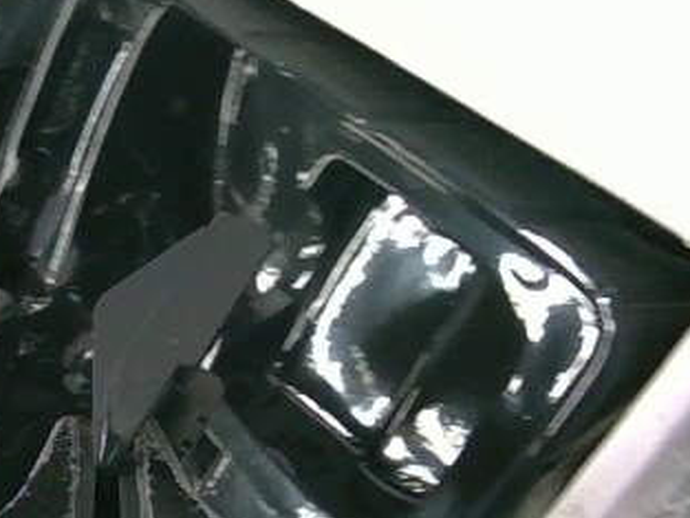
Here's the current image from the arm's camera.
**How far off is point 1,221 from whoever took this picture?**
about 22.9 cm

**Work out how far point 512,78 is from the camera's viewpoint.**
about 15.0 cm

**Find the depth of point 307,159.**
about 18.0 cm

